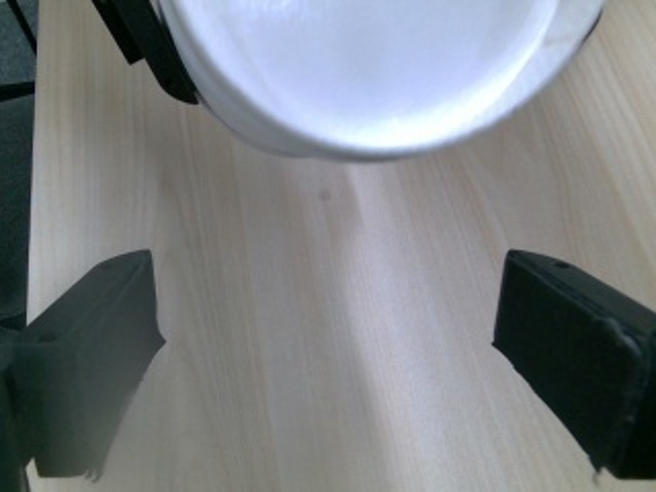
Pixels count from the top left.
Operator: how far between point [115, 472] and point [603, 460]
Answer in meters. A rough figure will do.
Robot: Around 0.18m.
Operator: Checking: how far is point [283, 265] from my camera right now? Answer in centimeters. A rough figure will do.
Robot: Around 21cm.
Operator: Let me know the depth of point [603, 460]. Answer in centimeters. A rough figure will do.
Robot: Around 7cm.
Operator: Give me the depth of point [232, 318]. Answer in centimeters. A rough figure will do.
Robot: Around 20cm.
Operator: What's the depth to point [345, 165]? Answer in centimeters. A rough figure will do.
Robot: Around 23cm.
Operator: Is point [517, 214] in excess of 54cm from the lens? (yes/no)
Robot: No.
